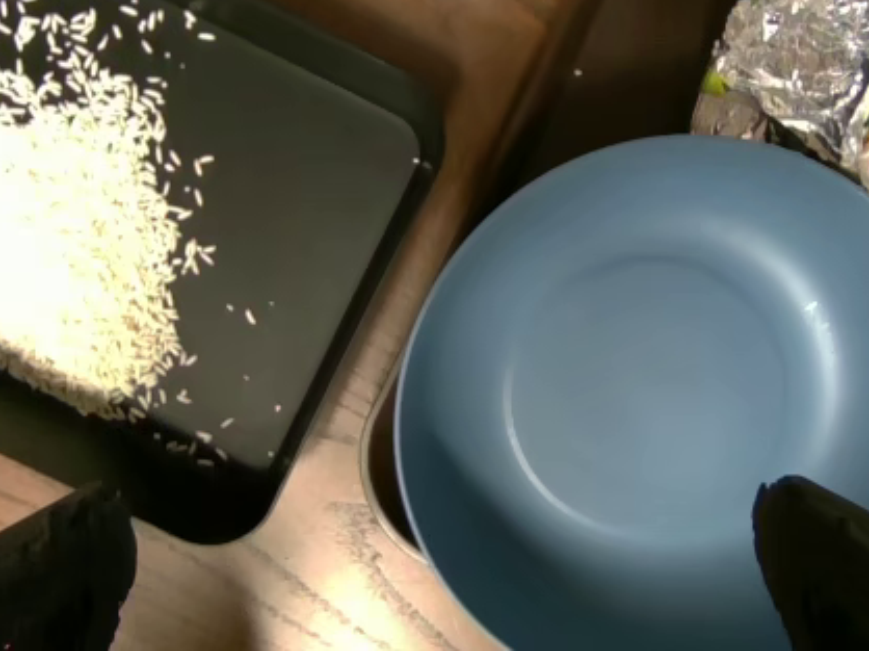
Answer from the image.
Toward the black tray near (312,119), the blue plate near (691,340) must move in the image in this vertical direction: up.
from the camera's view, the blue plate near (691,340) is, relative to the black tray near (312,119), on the right.
